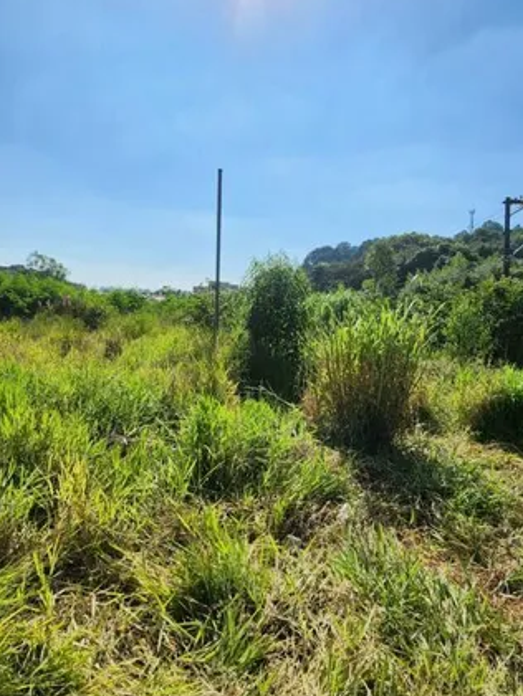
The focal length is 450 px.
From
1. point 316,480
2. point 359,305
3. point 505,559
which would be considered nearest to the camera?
point 505,559

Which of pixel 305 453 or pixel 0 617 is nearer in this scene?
pixel 0 617

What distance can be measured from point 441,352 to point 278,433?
446 centimetres

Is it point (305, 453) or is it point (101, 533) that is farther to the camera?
point (305, 453)

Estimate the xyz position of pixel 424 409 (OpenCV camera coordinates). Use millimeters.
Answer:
(1423, 523, 3810)

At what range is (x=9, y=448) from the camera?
2295 millimetres

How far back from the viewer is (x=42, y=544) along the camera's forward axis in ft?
5.91

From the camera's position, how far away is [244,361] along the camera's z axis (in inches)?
218

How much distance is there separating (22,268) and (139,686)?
97.2ft

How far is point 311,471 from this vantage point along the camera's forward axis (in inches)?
97.9

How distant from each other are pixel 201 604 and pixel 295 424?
1.75 m

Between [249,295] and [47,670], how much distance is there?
507 cm

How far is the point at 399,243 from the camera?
50717mm

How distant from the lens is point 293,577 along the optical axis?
172 centimetres

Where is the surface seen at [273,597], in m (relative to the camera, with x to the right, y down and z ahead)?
(0.05, 0.88, 1.62)

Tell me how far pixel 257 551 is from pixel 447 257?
3835cm

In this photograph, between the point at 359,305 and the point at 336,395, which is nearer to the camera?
the point at 336,395

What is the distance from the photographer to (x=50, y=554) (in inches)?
68.5

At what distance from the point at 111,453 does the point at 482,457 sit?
95.4 inches

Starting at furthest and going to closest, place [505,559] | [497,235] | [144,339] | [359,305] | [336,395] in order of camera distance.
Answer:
[497,235] > [144,339] > [359,305] > [336,395] > [505,559]

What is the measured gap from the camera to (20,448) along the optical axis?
2321 millimetres

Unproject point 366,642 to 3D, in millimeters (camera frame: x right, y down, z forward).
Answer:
(333, 909, 1408)

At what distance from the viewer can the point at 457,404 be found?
12.6 feet
